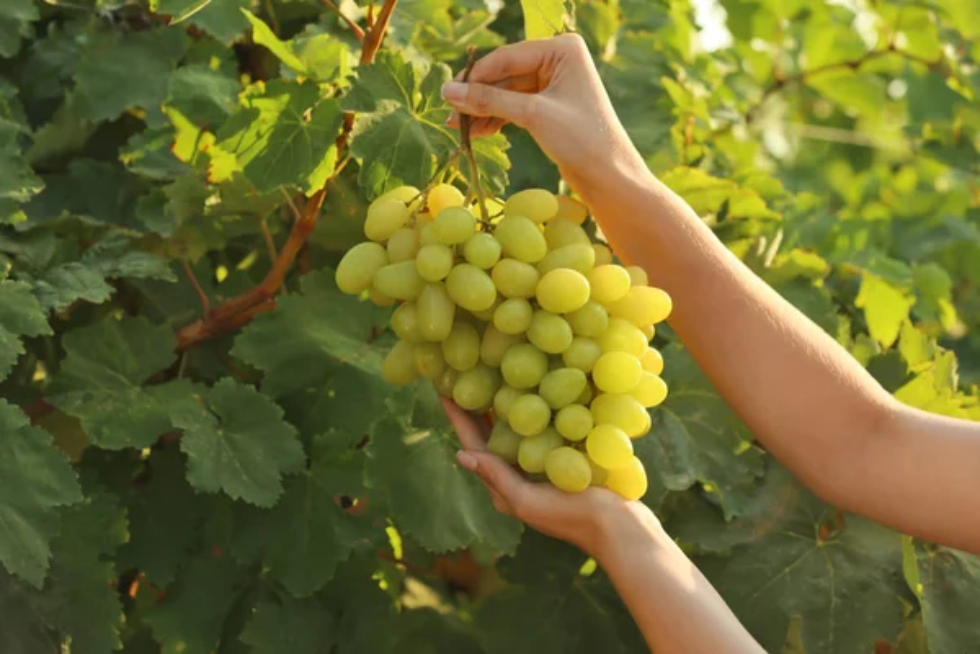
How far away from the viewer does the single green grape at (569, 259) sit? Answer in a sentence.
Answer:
It's roughly 37.9 inches from the lens.
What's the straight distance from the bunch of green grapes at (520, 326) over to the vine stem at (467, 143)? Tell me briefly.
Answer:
approx 4.4 inches
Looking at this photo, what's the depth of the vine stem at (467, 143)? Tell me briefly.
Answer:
About 38.5 inches from the camera.
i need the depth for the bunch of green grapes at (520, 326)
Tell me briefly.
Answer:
Roughly 37.8 inches.
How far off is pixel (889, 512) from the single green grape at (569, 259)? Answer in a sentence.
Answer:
It's about 11.0 inches.
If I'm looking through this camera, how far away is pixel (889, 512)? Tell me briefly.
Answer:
42.0 inches.
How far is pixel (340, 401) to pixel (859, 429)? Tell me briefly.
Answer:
roughly 14.4 inches
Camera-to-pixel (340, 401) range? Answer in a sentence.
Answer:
Its depth is about 47.5 inches.
